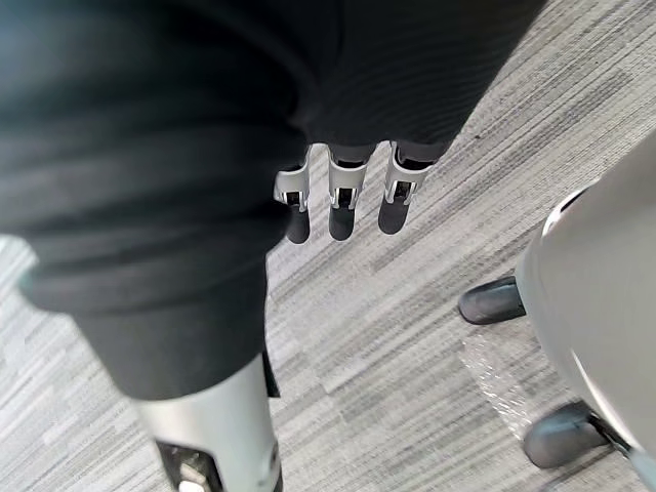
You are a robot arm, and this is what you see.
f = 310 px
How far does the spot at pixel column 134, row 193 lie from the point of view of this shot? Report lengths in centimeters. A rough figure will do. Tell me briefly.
It's 5 centimetres away.
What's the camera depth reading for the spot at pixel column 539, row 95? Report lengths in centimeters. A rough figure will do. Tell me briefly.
Looks like 54 centimetres.
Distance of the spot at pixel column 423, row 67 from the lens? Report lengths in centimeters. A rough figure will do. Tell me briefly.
Roughly 7 centimetres from the viewpoint.
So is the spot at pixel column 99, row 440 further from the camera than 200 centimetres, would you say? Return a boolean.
false
